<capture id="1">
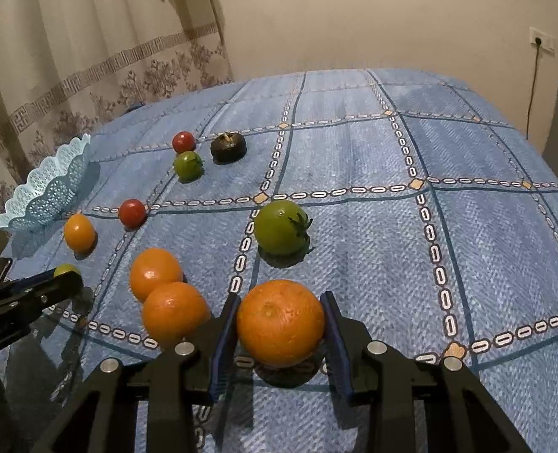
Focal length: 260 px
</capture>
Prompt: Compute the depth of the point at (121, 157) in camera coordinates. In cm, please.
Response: 33.5 cm

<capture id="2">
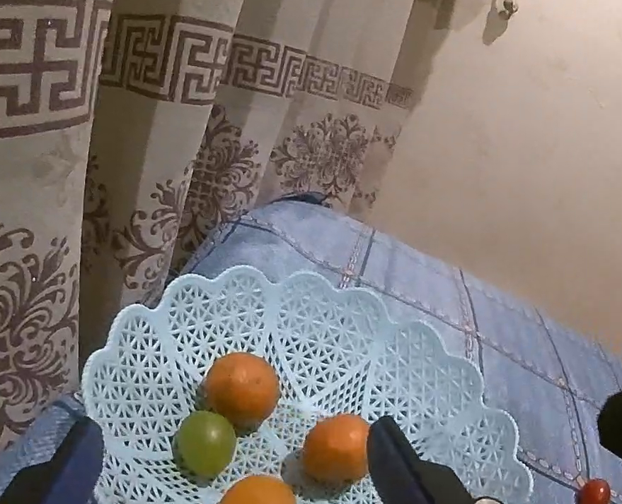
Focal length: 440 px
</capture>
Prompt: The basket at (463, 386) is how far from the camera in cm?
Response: 23.8 cm

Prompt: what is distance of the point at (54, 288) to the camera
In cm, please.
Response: 16.4 cm

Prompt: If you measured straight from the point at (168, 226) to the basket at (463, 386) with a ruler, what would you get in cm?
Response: 20.4 cm

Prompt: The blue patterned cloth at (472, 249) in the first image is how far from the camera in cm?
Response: 12.9 cm

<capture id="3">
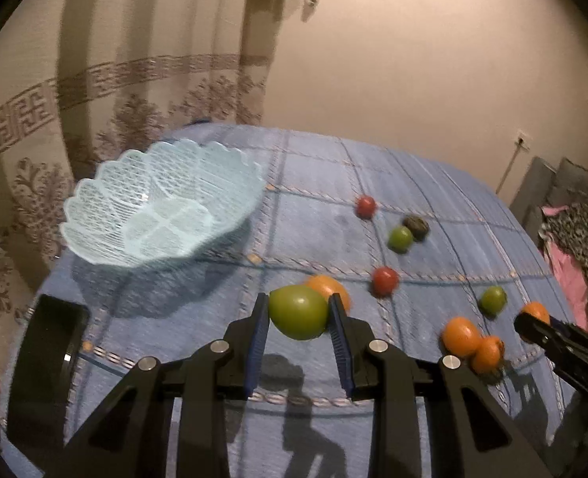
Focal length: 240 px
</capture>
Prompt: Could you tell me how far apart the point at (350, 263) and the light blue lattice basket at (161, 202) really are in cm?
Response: 23.3 cm

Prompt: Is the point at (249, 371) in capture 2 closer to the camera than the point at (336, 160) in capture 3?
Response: Yes

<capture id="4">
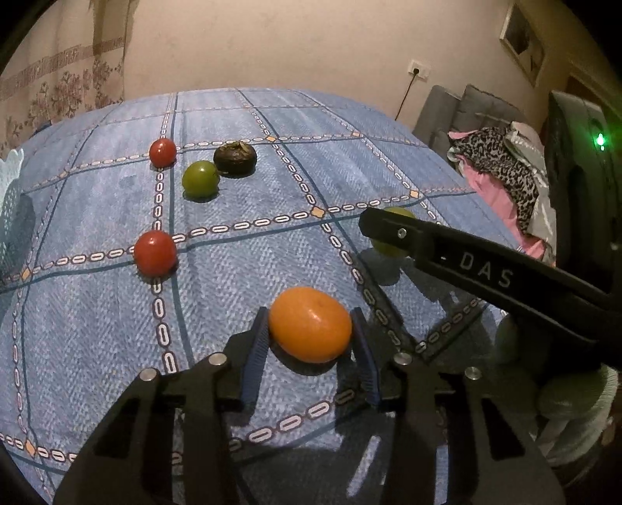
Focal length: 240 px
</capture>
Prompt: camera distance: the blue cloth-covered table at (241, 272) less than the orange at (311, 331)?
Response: No

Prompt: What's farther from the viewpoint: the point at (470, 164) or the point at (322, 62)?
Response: The point at (470, 164)

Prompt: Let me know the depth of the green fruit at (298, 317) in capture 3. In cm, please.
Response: 10.6 cm

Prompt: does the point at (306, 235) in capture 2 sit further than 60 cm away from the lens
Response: No

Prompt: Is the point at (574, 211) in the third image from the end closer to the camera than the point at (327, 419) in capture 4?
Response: No

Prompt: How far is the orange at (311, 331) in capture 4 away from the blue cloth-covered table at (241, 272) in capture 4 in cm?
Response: 6.2 cm

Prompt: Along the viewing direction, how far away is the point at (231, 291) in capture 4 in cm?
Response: 13.0 cm

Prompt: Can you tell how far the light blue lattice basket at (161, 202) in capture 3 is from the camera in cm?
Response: 26.6 cm

